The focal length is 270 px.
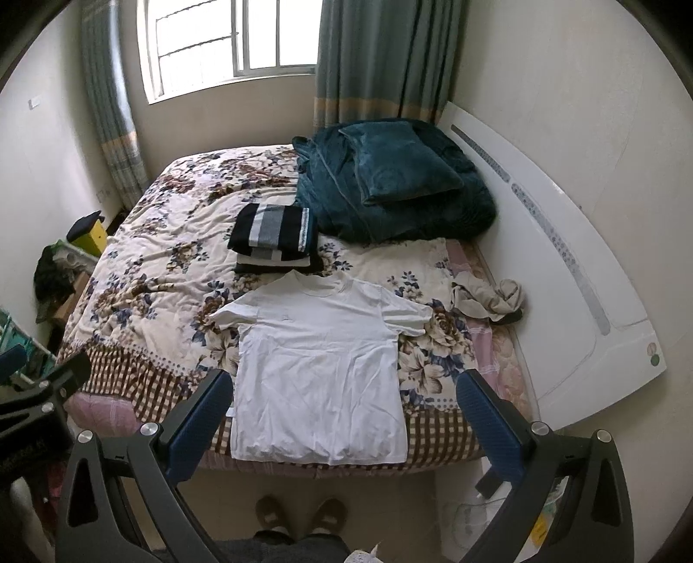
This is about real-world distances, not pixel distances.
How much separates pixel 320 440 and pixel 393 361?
1.023 feet

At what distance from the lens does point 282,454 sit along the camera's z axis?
577mm

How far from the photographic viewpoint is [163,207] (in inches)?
47.89

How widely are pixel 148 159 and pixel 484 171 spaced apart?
272.2 cm

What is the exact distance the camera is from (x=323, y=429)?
0.63m

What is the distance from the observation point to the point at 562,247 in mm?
674

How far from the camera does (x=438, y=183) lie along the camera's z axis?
0.97 metres

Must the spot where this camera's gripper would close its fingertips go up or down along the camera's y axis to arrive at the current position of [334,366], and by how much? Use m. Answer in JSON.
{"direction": "down", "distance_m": 0.181}

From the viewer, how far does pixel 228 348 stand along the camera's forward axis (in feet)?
2.51

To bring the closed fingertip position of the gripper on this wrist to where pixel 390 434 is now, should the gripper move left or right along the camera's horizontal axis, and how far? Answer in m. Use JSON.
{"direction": "right", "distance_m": 0.124}

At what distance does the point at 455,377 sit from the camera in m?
0.75

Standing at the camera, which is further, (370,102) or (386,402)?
(370,102)

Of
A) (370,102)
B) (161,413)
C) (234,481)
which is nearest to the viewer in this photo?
(161,413)

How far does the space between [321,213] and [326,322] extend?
1.642ft

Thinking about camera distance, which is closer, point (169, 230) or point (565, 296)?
point (565, 296)

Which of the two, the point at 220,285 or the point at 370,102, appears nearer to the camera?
the point at 220,285

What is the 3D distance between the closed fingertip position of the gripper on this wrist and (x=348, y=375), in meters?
0.63

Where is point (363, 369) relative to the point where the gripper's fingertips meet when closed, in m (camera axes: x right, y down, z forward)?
(0.054, 0.191, 0.614)

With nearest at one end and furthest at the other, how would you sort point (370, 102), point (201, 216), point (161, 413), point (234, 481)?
1. point (161, 413)
2. point (234, 481)
3. point (201, 216)
4. point (370, 102)

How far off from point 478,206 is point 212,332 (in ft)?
3.83

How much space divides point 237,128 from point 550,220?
2.19 meters

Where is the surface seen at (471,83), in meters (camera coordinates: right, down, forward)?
(0.796, -1.294, 1.144)

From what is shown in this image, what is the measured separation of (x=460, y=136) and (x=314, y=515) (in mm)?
2107

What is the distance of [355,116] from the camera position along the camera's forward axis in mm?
1641

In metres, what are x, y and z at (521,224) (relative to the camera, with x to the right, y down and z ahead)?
(0.719, -0.267, 0.885)

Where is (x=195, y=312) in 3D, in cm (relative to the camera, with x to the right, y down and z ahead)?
(-51.9, 7.8, 82.9)

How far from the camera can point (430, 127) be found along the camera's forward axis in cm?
134.5
